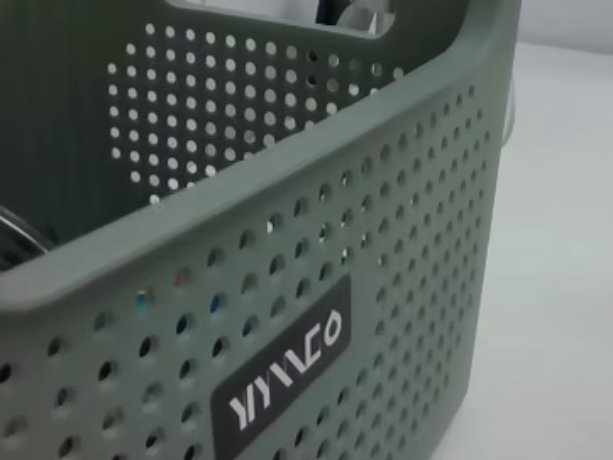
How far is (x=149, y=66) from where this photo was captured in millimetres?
456

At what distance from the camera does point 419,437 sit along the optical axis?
33.9cm

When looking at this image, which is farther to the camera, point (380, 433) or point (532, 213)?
point (532, 213)

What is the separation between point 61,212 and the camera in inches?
19.22

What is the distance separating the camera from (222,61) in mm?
440

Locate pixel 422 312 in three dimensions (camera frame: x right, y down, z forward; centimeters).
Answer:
(3.5, 2.5, 31.2)

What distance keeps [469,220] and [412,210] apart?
5.6cm

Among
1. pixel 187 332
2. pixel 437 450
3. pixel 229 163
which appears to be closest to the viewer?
pixel 187 332

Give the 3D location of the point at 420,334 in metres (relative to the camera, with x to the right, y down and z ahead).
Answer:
(0.035, 0.032, 0.313)

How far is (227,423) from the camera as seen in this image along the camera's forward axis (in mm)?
219

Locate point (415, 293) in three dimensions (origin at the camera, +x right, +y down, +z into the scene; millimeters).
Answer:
(32, 19, 300)

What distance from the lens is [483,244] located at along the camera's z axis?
0.36 metres

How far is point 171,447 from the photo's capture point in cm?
20.3

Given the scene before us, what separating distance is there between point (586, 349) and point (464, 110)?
0.18 meters

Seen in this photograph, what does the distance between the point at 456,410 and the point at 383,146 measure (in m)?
0.16

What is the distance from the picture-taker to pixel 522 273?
511 mm

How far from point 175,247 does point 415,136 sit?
0.11 meters

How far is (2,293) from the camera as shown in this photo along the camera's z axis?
0.491 feet

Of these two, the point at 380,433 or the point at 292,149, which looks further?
the point at 380,433

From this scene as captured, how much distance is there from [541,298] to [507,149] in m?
0.21

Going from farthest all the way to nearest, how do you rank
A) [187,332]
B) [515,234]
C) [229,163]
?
[515,234] > [229,163] > [187,332]

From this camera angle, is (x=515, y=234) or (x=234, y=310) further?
(x=515, y=234)

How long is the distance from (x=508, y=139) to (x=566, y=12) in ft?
0.92
